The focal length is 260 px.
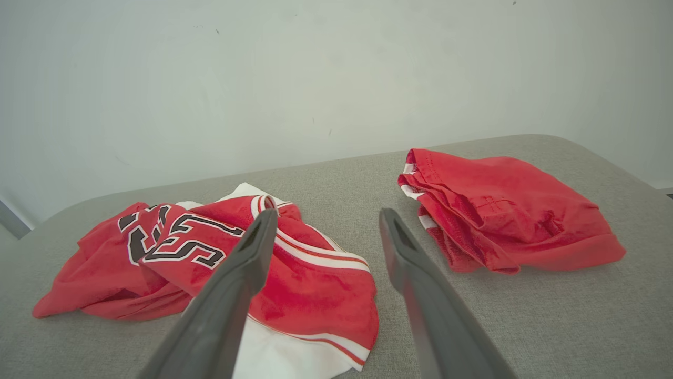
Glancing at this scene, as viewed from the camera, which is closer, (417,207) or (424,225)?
(424,225)

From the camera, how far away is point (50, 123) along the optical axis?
61.0cm

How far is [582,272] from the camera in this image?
0.689 ft

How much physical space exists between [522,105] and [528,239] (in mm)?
473

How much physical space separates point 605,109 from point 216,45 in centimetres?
83.3

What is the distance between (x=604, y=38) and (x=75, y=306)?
0.901m

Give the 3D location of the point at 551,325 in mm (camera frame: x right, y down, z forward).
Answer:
(161, 101, 183)

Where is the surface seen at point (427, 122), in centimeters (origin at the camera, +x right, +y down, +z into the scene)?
(20.5, -14.6, 56.6)

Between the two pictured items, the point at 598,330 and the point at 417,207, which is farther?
the point at 417,207

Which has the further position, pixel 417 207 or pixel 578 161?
pixel 578 161

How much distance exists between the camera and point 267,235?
0.092 m

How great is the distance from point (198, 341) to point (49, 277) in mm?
434

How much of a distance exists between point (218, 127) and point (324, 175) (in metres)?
0.334

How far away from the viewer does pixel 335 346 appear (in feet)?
0.624

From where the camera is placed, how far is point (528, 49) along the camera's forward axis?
48.0 cm

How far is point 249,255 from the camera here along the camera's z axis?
8.1 cm

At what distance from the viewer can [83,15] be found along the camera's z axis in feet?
1.587

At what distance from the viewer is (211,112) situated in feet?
1.895

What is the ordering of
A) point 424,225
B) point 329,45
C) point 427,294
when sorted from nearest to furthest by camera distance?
1. point 427,294
2. point 424,225
3. point 329,45

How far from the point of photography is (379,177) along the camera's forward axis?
14.68 inches

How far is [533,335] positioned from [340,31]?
1.710ft

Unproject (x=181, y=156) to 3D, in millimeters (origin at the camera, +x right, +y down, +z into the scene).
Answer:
(-384, -81, 640)

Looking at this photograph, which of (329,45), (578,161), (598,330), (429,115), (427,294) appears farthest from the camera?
(429,115)
